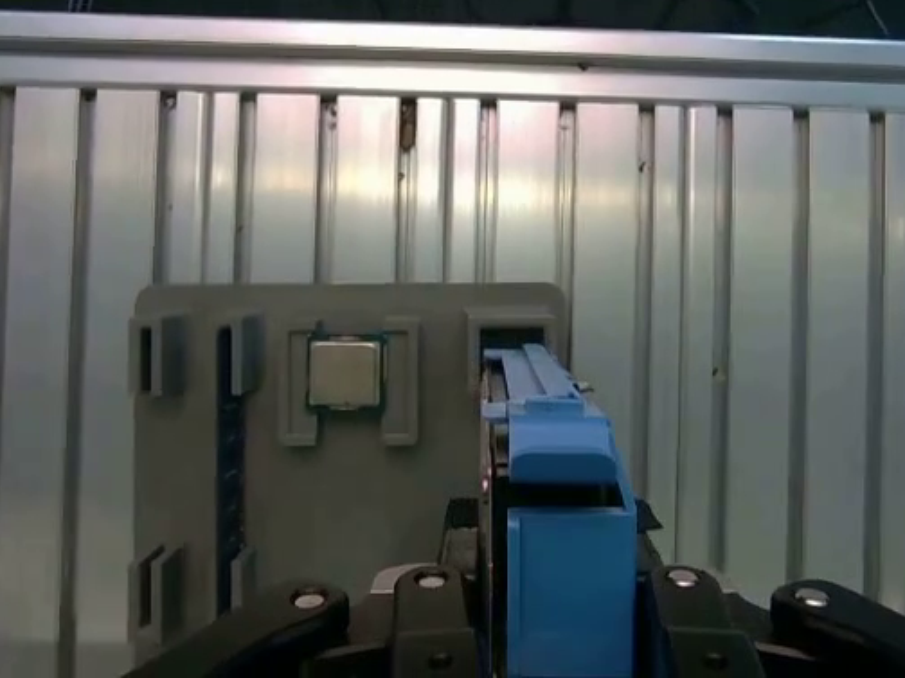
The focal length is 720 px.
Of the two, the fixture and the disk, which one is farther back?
the fixture
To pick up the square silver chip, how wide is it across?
3.4 cm
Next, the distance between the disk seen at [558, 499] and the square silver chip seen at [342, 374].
22.7 cm
